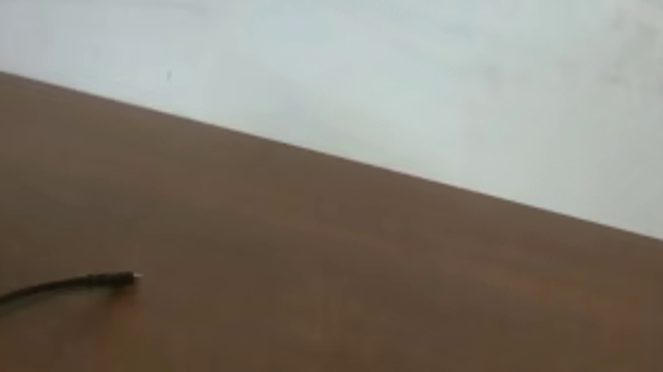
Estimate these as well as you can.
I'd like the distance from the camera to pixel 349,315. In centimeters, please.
44.8
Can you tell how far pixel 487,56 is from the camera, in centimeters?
58.7
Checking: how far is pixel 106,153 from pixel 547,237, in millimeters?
335
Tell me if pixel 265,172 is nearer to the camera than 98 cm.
Yes.
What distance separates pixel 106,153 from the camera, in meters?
0.611
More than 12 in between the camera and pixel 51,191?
Yes.
